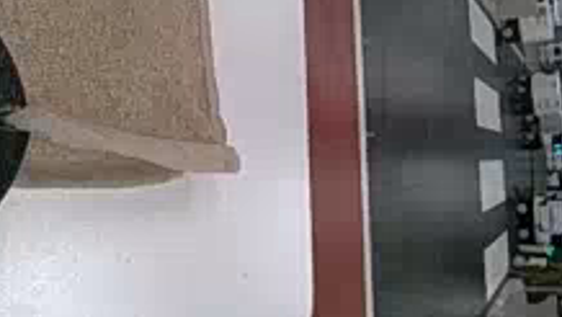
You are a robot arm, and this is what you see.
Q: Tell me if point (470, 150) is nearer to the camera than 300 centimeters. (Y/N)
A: N.
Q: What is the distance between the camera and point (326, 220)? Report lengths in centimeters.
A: Roughly 277 centimeters.
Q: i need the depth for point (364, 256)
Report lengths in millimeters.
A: Roughly 3189 millimeters.
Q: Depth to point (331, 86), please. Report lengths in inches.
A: Roughly 112 inches.
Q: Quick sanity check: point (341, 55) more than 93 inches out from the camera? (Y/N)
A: Y.
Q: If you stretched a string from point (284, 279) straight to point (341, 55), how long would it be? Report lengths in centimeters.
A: Roughly 265 centimeters.
